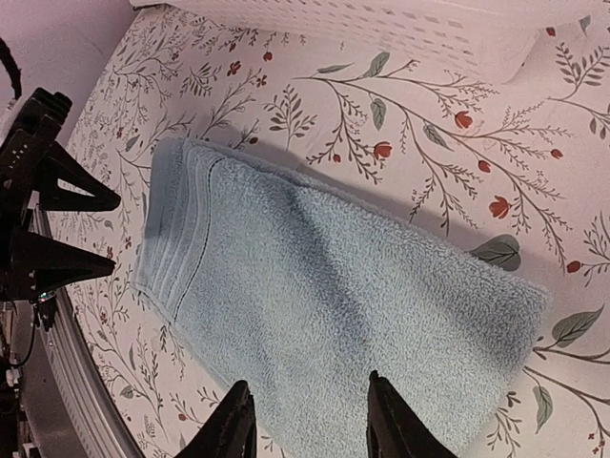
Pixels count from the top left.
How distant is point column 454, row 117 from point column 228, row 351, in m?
Around 0.20 m, point to point.

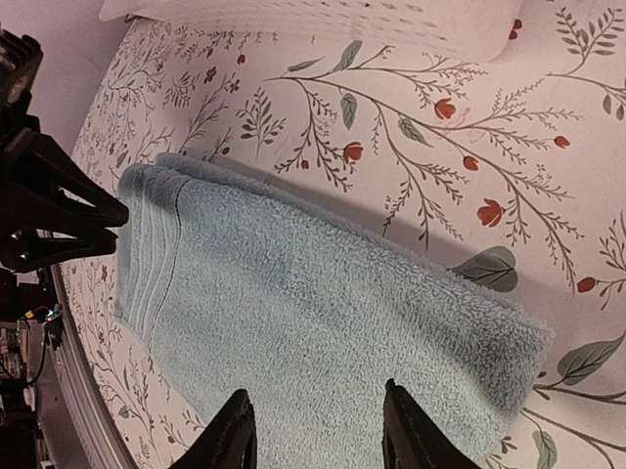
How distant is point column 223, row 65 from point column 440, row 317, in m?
Around 0.25 m, point to point.

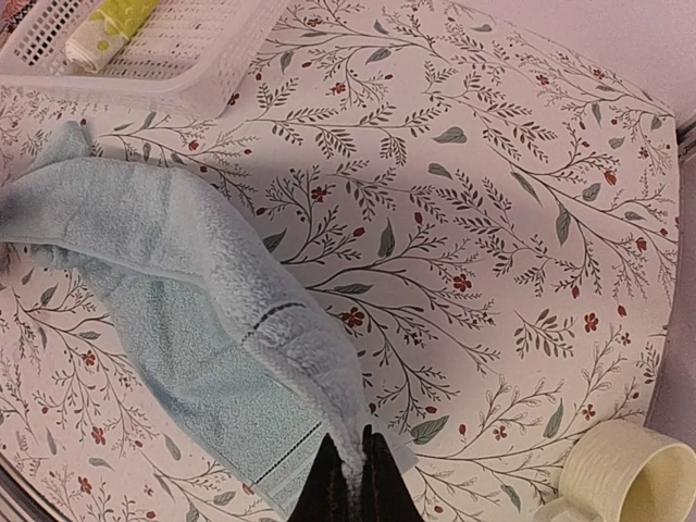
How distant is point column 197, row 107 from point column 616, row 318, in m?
Around 0.41 m, point to point.

